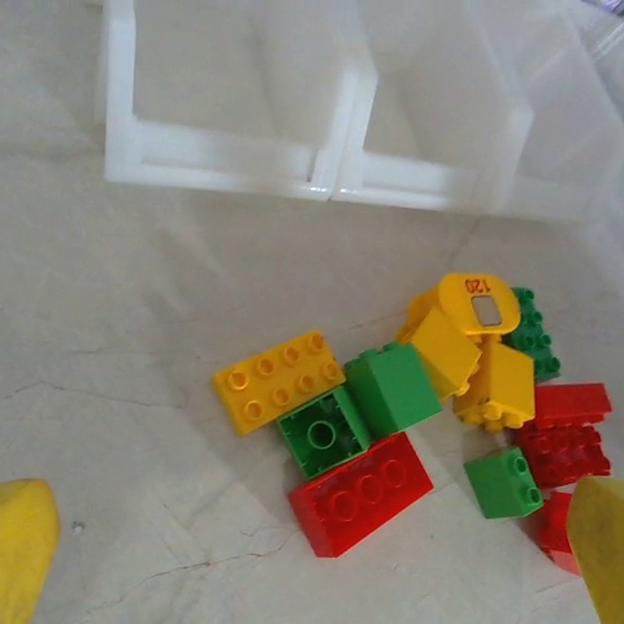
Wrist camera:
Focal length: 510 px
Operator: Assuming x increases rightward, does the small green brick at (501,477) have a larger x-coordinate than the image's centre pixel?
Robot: Yes.
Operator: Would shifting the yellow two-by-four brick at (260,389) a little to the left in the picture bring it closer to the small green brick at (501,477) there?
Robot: No.
